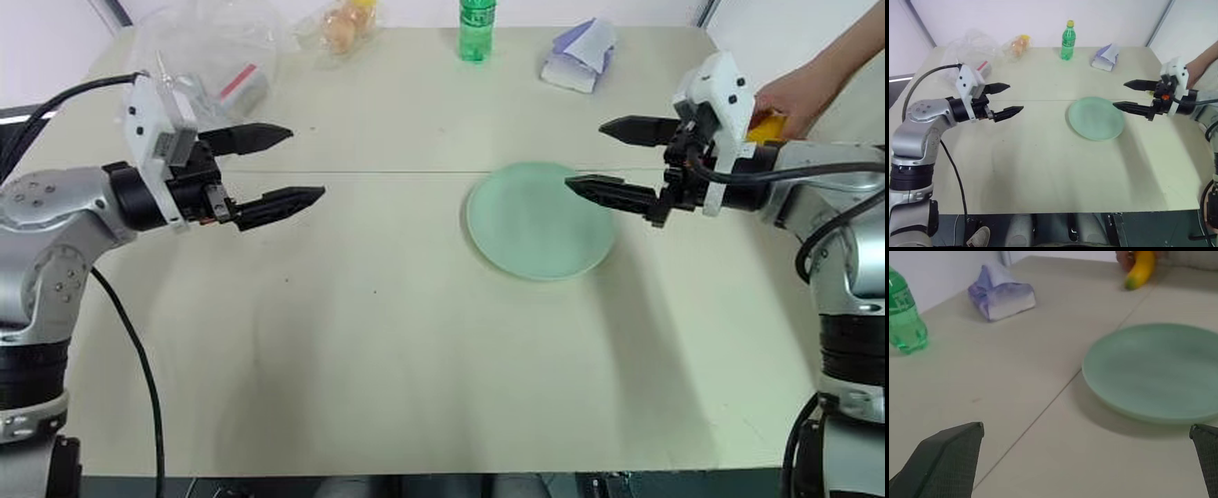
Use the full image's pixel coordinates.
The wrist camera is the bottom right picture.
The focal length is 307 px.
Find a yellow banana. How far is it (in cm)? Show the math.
Pixel: (1140, 266)
Edges: (1133, 265), (1154, 271)
Apparent size = sqrt((1154 - 1133)^2 + (271 - 265)^2) = 22 px
Actual size: about 4.6 cm
Distance = focal length * actual size / apparent size = 307 * 4.6 / 22 = 64.2 cm
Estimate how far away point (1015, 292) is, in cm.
56.6
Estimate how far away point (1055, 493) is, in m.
0.29
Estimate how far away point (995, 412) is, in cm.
38.5
